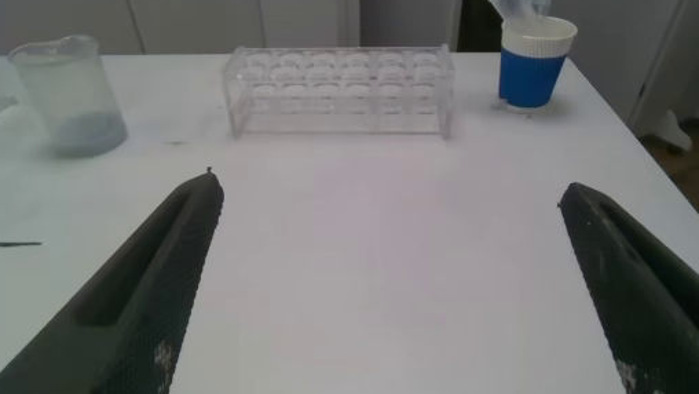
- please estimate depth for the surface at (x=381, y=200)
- 40.5 cm.
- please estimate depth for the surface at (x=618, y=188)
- 40.6 cm.
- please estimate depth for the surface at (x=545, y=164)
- 43.7 cm.
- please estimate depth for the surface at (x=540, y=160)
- 44.4 cm.
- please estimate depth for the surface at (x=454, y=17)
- 117.6 cm.
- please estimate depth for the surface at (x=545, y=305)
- 31.0 cm.
